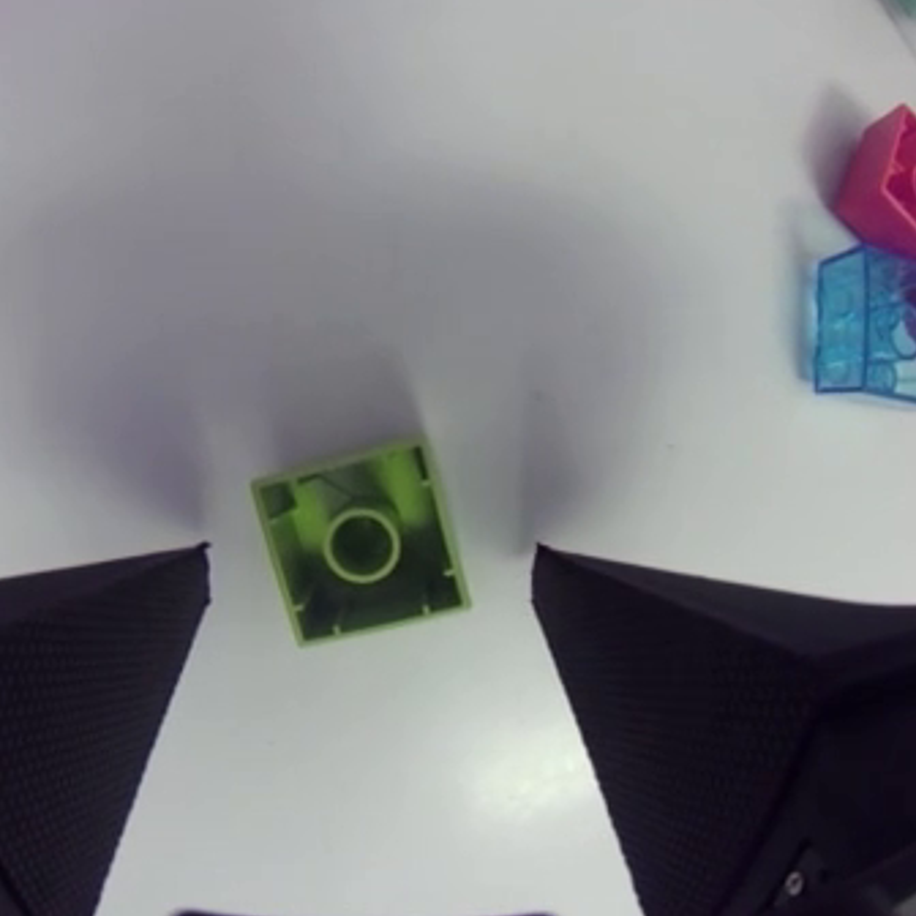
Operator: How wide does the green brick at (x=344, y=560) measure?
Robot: 0.03 m
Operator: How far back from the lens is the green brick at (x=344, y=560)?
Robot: 0.10 m
